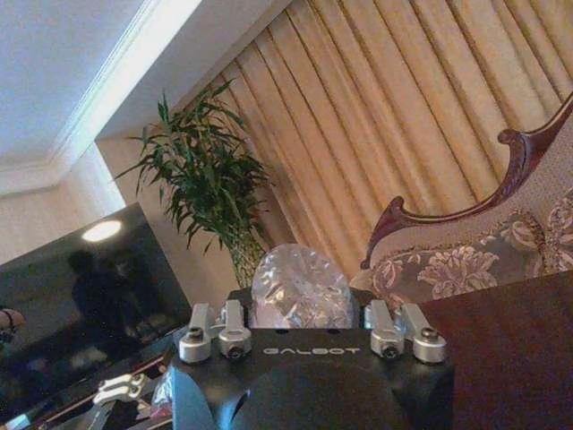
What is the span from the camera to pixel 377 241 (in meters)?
1.896

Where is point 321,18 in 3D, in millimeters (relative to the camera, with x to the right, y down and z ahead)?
(259, -1313, 2299)

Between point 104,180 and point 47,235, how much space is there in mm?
780

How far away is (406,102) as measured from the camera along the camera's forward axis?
2132 mm

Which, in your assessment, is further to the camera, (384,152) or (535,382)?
(384,152)

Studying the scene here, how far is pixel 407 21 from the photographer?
2011 millimetres

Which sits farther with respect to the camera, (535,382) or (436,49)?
(436,49)

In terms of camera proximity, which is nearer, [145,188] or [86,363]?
[86,363]

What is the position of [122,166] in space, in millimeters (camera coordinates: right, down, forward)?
(-1274, -406, 2775)

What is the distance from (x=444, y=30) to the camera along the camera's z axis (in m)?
1.908

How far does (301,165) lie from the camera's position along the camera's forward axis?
2.675m

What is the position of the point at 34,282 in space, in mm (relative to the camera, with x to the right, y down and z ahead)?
(-1626, 429, 2277)

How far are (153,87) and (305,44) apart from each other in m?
1.090

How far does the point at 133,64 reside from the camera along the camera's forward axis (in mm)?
2196

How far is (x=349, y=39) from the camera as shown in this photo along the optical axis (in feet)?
7.280

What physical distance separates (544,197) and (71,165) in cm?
328.1

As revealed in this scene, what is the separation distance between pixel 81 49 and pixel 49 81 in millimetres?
334

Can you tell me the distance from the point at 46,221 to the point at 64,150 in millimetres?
636

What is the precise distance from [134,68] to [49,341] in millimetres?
1840

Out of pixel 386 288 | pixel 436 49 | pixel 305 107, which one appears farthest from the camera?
pixel 305 107

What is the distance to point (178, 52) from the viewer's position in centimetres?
216.0

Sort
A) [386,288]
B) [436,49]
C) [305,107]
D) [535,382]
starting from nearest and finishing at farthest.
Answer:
[535,382] < [386,288] < [436,49] < [305,107]

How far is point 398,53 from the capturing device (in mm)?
2081
